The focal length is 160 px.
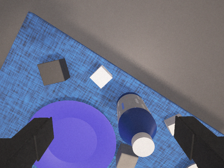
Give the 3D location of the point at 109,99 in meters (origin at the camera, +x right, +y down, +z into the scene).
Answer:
(-0.005, 0.036, 0.368)

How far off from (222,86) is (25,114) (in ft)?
3.632

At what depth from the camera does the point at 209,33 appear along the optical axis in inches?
36.65

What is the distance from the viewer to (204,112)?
104.3 cm

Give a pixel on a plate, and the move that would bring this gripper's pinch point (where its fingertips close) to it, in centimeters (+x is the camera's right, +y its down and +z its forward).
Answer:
[77, 136], offset (-8.6, 9.8, 26.9)

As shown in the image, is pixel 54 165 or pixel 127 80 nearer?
pixel 127 80

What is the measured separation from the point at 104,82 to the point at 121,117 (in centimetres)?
9.0

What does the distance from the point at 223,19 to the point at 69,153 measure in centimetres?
106.7

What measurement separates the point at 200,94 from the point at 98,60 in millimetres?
910

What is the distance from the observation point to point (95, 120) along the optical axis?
367mm

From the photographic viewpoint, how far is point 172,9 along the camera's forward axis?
902mm

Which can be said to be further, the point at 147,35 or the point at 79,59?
the point at 147,35

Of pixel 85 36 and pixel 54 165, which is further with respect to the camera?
pixel 85 36

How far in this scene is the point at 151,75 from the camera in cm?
98.5

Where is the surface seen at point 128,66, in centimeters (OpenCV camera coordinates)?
(10.3, -11.1, 97.2)

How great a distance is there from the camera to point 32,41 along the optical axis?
13.32 inches

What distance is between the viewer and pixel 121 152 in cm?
36.3

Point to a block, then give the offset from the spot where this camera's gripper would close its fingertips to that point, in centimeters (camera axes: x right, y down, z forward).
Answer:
(101,76), offset (-2.2, -4.6, 20.6)

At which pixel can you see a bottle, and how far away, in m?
(136, 124), 0.237 m

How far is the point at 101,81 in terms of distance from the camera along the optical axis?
324 mm
